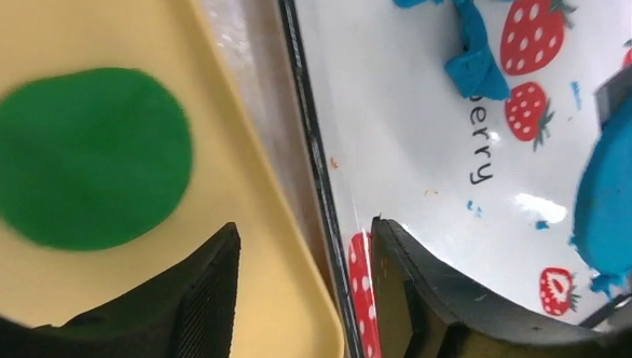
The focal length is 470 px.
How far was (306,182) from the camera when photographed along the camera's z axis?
0.646 feet

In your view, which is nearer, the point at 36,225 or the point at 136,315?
the point at 136,315

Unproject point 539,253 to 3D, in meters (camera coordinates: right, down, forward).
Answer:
(0.137, 0.046, 0.286)

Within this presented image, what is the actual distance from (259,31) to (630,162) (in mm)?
130

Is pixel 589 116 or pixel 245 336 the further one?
pixel 589 116

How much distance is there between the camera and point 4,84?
138 millimetres

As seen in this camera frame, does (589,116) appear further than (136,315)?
Yes

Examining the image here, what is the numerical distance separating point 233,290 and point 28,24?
10.1 cm

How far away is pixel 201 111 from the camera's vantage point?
16.8 centimetres

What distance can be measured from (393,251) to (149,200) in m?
0.089

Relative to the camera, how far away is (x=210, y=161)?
0.173 m

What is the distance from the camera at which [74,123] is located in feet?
0.474

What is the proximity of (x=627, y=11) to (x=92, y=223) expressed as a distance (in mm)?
321

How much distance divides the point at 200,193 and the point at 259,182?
0.023m

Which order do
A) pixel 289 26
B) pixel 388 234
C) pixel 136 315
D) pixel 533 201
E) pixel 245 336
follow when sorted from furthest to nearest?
pixel 533 201
pixel 245 336
pixel 289 26
pixel 388 234
pixel 136 315

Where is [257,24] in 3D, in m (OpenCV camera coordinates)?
(-0.022, -0.058, 0.174)

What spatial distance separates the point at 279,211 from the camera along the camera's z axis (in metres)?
0.186

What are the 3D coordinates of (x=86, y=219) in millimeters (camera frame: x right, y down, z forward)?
(-75, 13, 152)

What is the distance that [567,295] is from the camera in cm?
30.9

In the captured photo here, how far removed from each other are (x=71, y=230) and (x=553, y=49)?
0.255 meters

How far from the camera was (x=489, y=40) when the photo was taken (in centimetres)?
23.3

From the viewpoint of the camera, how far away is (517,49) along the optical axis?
9.62 inches

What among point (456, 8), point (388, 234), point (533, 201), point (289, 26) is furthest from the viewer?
point (533, 201)
